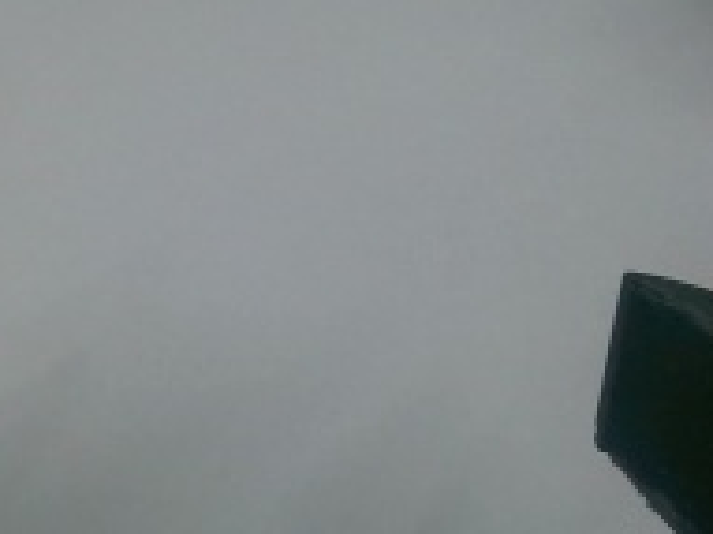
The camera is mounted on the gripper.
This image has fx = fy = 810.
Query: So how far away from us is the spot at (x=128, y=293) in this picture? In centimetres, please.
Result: around 20.7 centimetres
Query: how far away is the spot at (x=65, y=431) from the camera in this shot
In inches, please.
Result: around 6.9 inches
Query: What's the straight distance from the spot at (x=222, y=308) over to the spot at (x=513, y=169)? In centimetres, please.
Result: around 11.3 centimetres
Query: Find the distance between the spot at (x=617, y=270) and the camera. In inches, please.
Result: around 9.8 inches
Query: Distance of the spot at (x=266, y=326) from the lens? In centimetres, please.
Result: around 20.8 centimetres
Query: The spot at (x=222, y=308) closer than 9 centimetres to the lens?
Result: no
